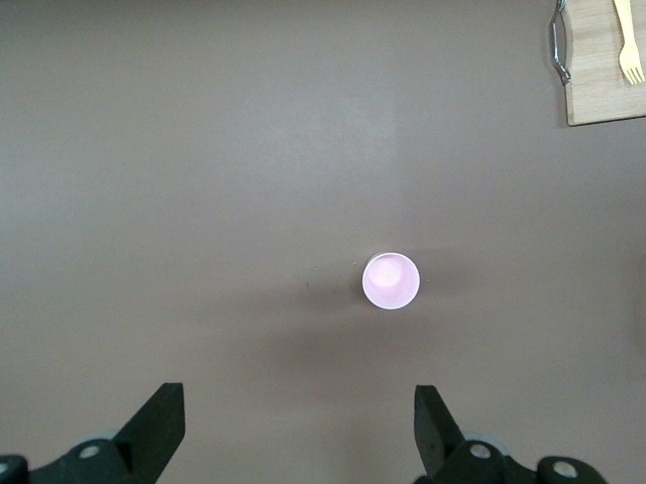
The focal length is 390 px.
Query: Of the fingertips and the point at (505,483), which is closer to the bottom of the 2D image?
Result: The point at (505,483) is nearer the bottom of the 2D image than the fingertips.
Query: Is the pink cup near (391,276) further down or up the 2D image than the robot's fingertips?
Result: The pink cup near (391,276) is further up in the 2D image.
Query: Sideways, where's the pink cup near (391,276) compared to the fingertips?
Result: Close to 10.8 cm to the right.
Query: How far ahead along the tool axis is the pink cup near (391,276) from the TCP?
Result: 42.8 cm more.
